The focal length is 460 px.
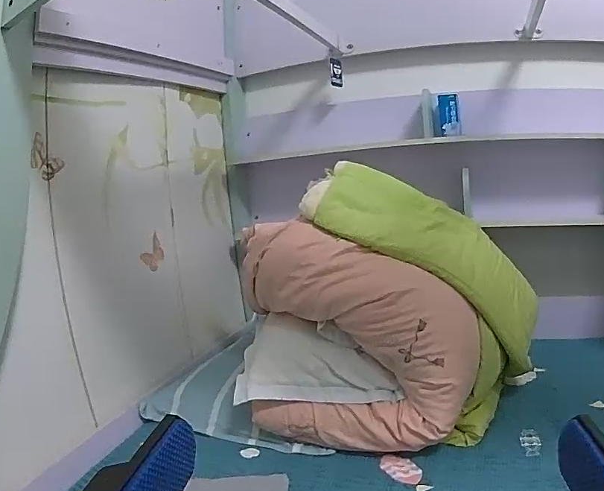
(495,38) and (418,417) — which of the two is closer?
(418,417)

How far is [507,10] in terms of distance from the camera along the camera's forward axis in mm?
1249

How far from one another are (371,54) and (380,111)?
213 millimetres

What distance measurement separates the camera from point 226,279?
1.561 m

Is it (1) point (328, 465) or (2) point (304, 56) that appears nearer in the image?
(1) point (328, 465)

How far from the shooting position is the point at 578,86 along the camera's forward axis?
4.018 feet

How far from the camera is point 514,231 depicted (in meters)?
1.335

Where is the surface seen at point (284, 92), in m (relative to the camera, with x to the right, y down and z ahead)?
(-0.074, -0.557, 1.605)

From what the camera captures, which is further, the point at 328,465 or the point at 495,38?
the point at 495,38

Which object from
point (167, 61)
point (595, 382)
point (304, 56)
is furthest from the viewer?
point (304, 56)

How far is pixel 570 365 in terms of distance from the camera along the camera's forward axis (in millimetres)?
1112

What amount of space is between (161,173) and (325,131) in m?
0.585

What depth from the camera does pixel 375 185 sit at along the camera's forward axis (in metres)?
1.091

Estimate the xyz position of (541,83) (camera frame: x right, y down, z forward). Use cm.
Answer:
(75.3, -55.1, 127.3)

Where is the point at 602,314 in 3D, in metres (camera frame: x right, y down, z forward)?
(0.981, 0.207, 1.249)

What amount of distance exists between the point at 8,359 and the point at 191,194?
2.595ft

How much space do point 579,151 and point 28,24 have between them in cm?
152.9

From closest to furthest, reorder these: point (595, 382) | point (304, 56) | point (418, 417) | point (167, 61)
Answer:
point (418, 417)
point (595, 382)
point (167, 61)
point (304, 56)

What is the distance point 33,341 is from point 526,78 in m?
1.554

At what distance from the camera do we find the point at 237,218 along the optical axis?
1.630 m

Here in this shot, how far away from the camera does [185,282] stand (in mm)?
1353

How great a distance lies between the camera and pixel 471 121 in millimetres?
1360

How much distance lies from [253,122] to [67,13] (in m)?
0.871
